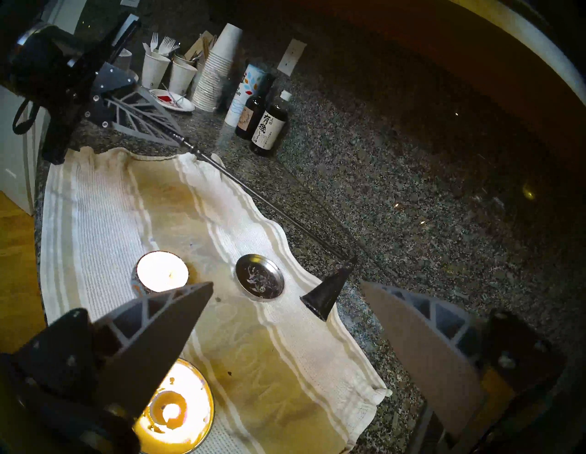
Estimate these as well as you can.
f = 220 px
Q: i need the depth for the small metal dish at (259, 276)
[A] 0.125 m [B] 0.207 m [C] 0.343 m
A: [C] 0.343 m
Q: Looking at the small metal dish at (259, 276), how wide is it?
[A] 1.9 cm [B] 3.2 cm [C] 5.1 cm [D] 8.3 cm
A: [D] 8.3 cm
